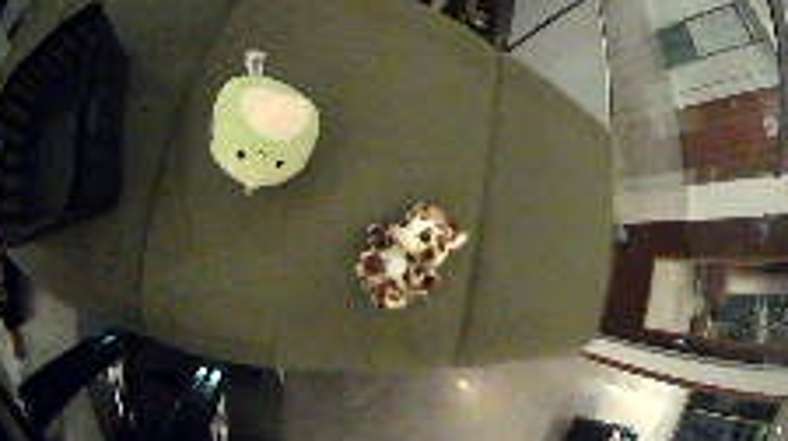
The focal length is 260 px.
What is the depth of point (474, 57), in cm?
53.5
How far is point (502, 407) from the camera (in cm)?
109.6
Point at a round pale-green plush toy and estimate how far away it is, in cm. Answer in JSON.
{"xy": [264, 127], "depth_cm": 23.9}
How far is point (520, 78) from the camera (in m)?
0.599
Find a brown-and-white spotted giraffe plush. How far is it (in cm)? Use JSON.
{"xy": [404, 253], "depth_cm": 37.0}
